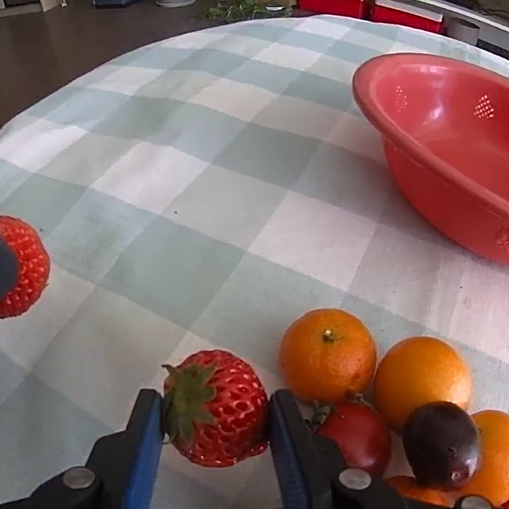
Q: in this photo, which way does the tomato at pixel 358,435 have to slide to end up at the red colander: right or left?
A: Right
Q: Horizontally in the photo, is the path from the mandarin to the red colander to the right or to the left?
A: Right
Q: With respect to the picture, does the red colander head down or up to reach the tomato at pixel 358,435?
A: Down
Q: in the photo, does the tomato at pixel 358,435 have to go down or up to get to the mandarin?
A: Up
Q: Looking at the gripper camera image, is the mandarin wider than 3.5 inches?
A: Nope
